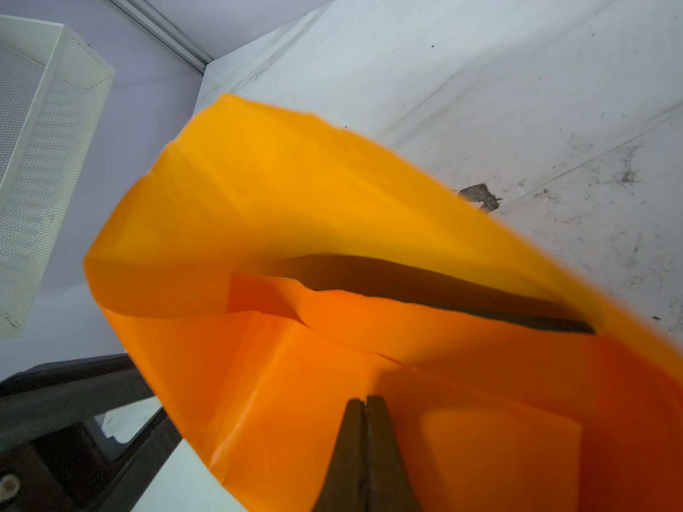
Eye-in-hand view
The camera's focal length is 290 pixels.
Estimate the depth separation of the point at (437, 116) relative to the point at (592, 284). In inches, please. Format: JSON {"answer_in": 3.4}
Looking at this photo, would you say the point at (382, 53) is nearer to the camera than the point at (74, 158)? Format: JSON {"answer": true}
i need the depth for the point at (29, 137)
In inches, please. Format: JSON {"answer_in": 12.7}
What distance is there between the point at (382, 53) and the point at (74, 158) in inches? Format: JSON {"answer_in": 15.3}
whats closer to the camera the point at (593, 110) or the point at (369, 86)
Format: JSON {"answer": "point at (593, 110)"}
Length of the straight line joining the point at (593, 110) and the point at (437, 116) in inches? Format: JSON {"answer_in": 4.5}
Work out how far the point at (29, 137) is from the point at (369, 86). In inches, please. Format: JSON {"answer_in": 14.1}
